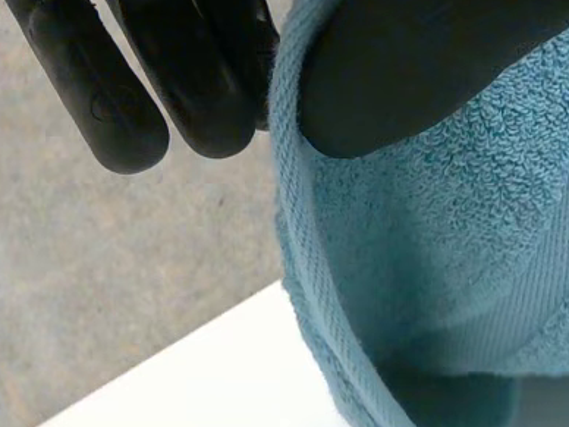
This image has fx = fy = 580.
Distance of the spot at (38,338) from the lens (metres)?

0.568 metres

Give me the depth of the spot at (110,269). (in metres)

0.574 metres

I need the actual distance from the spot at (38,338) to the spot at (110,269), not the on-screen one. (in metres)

0.094 metres

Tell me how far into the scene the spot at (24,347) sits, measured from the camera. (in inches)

22.3 inches

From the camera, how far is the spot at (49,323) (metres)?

0.568 metres

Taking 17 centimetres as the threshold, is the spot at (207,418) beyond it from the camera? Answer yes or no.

Yes

